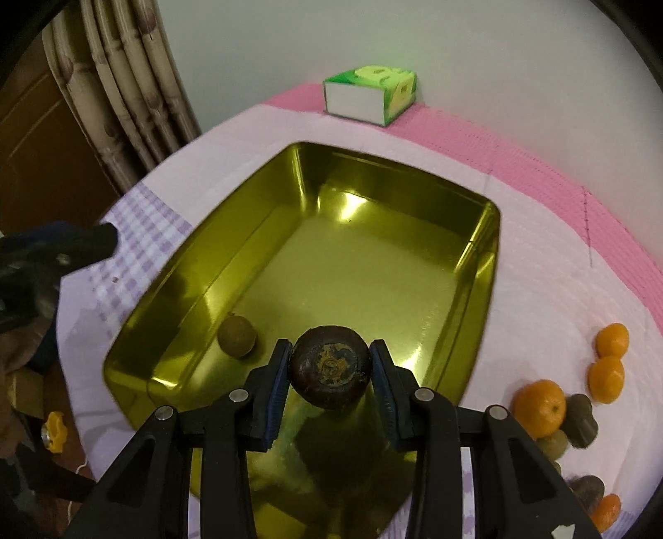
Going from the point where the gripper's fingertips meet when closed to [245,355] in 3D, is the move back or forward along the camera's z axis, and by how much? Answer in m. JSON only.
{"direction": "forward", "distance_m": 0.025}

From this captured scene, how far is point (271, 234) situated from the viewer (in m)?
0.201

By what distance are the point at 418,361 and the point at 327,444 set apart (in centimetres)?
7.3

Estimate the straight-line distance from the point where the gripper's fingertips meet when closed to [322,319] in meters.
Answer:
0.037

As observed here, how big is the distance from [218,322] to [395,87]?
340 millimetres

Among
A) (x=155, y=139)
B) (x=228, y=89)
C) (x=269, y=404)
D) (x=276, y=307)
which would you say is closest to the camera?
(x=269, y=404)

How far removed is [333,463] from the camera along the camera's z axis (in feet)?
0.387

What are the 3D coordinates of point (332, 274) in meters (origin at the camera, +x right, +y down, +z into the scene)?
(0.002, -0.004, 0.179)

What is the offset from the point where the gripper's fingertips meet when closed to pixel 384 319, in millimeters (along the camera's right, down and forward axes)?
(34, -12, 30)

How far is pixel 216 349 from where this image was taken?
6.19 inches

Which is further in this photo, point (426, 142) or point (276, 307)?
point (426, 142)

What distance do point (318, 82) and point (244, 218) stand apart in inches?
16.84

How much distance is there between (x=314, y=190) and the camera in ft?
0.731

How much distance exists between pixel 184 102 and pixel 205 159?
31.51 inches

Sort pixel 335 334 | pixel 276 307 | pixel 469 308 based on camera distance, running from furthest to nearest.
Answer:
pixel 276 307, pixel 469 308, pixel 335 334

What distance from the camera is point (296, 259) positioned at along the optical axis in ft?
0.617

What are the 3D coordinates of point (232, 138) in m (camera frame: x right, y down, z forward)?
(-0.140, -0.204, 0.307)

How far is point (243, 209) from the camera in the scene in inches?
7.06

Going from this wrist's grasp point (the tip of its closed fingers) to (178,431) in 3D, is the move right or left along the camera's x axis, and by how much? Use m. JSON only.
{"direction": "left", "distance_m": 0.048}

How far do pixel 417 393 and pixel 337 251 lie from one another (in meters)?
0.130

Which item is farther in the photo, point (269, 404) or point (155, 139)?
point (155, 139)

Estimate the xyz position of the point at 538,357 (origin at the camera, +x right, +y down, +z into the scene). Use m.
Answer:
(0.151, 0.056, 0.133)

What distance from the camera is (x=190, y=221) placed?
0.221 m

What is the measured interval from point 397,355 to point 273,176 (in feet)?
0.534

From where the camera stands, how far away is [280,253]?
0.628 ft

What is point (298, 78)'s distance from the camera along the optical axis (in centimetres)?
42.5

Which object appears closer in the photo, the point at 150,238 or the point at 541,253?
the point at 541,253
